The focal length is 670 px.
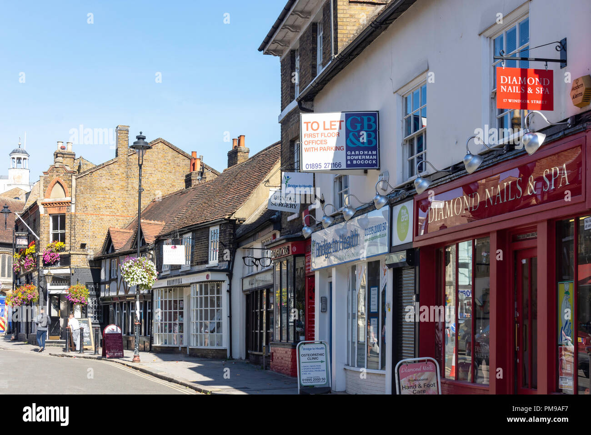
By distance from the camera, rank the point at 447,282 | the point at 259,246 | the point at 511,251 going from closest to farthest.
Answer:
the point at 511,251 → the point at 447,282 → the point at 259,246

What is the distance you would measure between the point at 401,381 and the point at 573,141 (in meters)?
3.76

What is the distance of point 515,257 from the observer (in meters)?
8.86

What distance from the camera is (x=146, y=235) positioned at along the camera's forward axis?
33750mm

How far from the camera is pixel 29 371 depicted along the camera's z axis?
1798cm

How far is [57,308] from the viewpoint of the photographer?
137ft

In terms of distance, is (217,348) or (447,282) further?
(217,348)

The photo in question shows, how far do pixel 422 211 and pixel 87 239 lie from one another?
34.7 metres

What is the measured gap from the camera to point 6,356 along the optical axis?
88.9ft

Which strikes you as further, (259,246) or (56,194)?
(56,194)

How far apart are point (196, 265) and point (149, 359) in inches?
189

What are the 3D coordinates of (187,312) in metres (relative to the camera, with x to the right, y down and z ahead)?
(-4.81, 4.23, 29.88)

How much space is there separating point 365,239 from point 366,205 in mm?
705

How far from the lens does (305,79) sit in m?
18.2

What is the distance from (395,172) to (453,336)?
3.35 m

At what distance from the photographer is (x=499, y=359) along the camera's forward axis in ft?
28.9

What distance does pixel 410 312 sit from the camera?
11539 mm

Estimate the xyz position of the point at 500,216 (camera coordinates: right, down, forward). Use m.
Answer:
(2.63, -0.01, 8.62)

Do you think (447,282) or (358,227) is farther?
(358,227)

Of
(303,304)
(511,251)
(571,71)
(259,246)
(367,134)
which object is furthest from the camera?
(259,246)

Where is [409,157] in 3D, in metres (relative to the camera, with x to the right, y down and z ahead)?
(2.04, -1.07, 12.02)

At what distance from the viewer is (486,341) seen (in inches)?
368

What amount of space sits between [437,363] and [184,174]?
36144 millimetres
